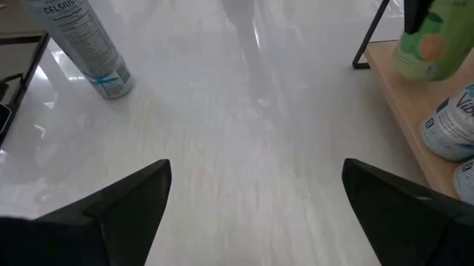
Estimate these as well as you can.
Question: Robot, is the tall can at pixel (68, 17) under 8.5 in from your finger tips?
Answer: no

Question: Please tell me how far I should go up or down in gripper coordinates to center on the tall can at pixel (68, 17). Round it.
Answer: up 3 in

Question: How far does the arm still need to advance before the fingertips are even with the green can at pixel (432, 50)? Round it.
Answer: 7 in

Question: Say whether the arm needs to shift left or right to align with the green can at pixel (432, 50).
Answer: right

